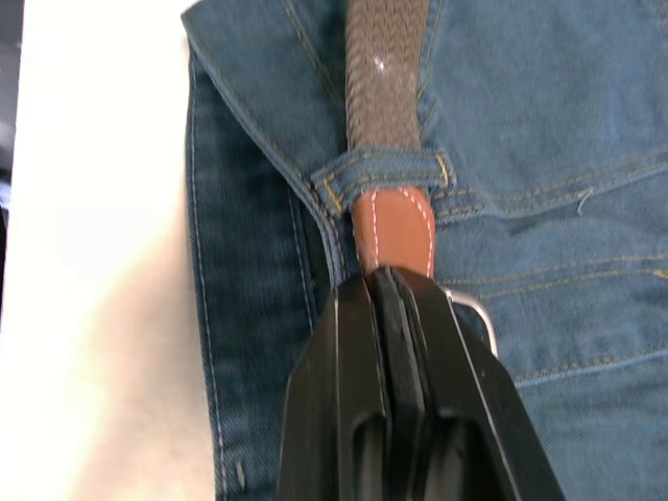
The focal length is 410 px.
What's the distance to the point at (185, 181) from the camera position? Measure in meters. 0.150 m
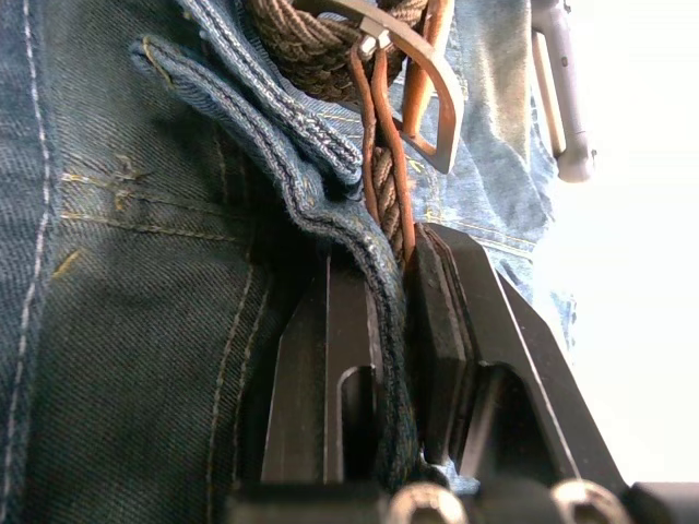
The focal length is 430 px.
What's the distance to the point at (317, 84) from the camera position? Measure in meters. 0.095 m
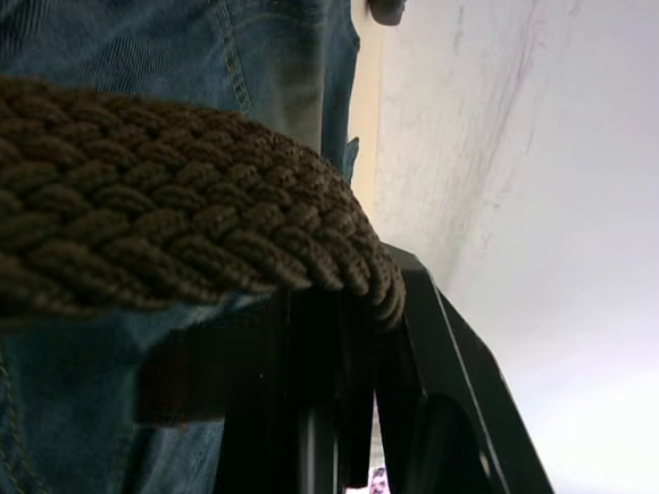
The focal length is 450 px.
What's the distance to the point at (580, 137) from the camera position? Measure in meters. 0.634 m
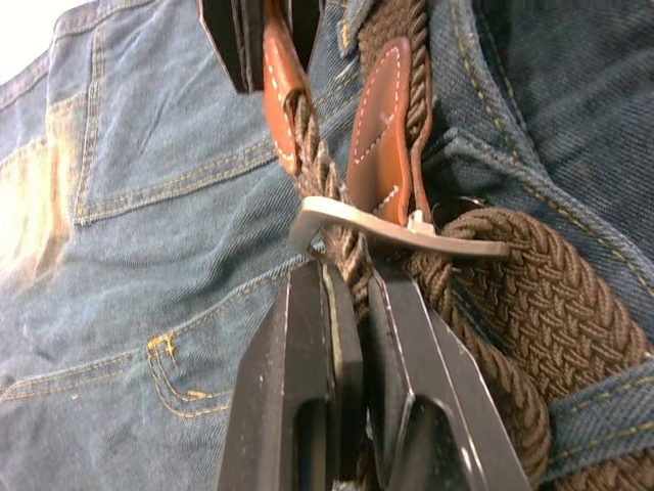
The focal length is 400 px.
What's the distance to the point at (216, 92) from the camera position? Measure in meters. 0.196 m
